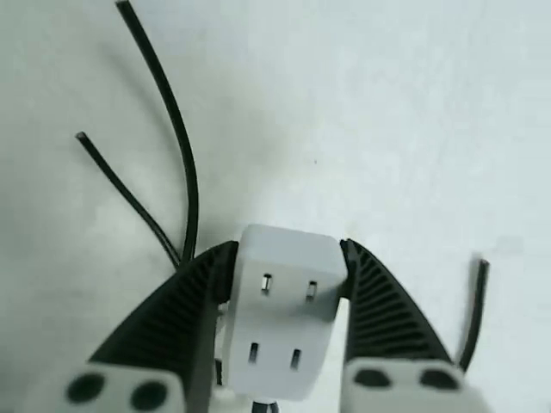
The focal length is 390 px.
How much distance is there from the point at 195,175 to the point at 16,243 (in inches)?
3.58

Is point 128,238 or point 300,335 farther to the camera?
point 128,238

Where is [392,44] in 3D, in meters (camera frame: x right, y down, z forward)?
(0.046, -0.059, 0.148)

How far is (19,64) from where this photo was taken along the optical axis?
154 millimetres

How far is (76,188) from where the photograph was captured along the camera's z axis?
17.0 cm

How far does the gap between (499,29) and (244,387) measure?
0.156 m

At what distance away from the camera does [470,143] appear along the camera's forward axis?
0.161m

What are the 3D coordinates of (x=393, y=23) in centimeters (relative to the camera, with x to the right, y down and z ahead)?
(4.6, -6.6, 14.6)

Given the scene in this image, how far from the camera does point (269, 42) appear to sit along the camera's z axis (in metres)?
0.149

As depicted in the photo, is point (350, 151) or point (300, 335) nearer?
point (300, 335)

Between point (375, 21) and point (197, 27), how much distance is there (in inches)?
2.61

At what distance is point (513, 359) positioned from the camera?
19.7 cm

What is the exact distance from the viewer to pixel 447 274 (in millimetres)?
182

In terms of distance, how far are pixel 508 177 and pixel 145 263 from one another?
6.44 inches

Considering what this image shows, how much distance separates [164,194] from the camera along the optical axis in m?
0.171

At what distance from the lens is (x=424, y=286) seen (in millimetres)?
185

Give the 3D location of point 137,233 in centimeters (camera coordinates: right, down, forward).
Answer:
(-6.0, 1.5, 17.7)

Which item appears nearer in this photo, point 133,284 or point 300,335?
point 300,335

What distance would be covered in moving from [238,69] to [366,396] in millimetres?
123

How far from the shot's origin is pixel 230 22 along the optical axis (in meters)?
0.146

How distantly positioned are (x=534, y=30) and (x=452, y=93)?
0.114 feet
